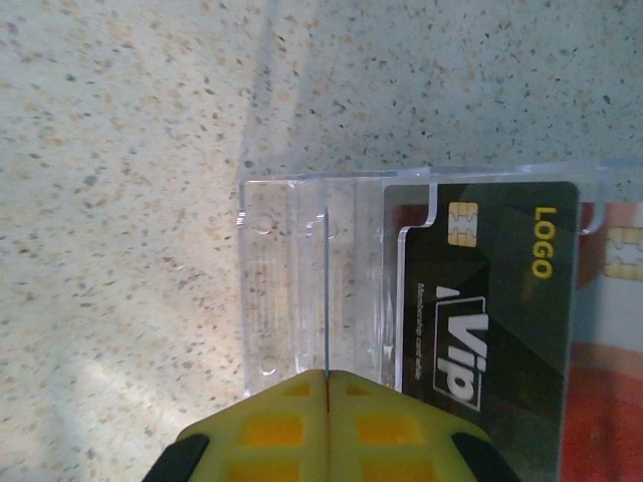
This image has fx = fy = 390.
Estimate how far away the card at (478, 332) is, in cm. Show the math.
Actual size ≈ 4.4 cm
Endpoints: (398, 332), (569, 332)
Size in pixels = 569 - 398 = 171 px
Depth = focal length × actual size / size in pixels = 390 × 4.4 / 171 = 10.0 cm
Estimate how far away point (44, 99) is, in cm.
15.0
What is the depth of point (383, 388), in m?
0.079
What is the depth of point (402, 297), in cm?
11.3
